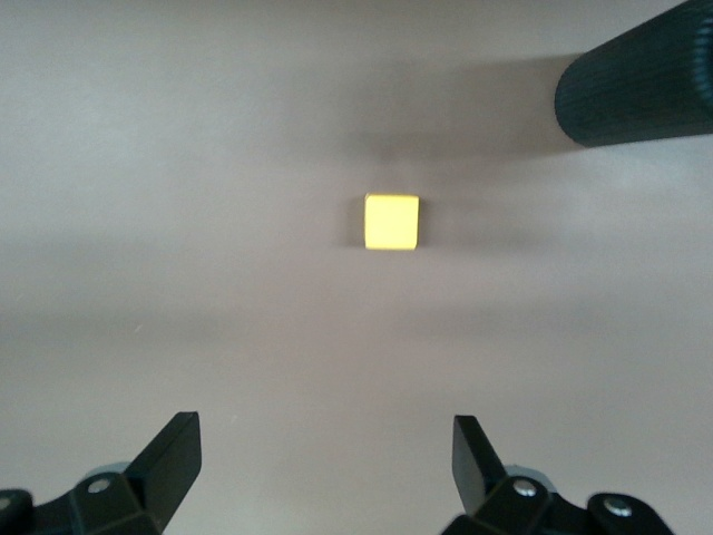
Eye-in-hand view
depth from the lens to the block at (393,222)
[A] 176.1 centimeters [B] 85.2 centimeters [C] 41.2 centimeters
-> C
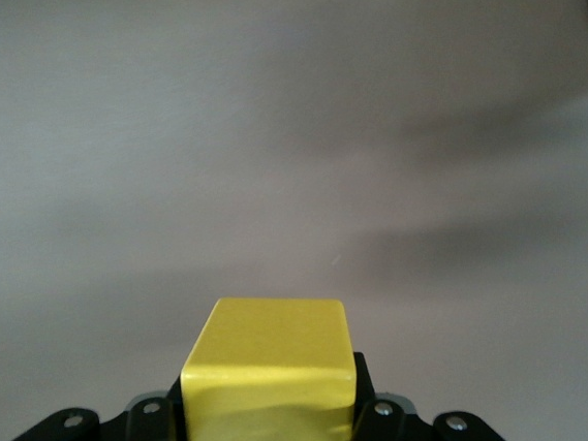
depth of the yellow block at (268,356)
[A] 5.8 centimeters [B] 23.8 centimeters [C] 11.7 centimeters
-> C
